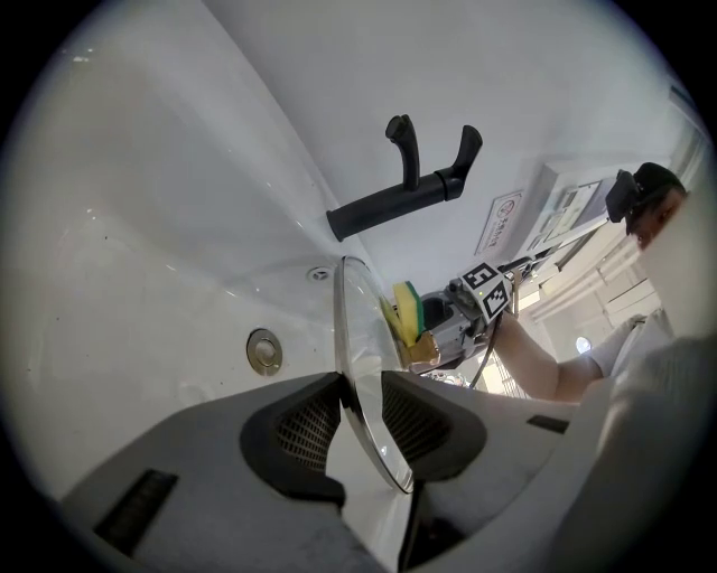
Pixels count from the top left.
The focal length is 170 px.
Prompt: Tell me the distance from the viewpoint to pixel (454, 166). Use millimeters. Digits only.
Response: 171

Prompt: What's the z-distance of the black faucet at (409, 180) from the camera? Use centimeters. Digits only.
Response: 17.8

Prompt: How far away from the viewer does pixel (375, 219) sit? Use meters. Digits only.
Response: 0.210

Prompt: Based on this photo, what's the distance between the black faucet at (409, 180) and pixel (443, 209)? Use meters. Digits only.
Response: 0.222

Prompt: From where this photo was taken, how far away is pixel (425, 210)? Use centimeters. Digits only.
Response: 34.0

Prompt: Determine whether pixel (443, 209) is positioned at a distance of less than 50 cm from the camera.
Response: yes

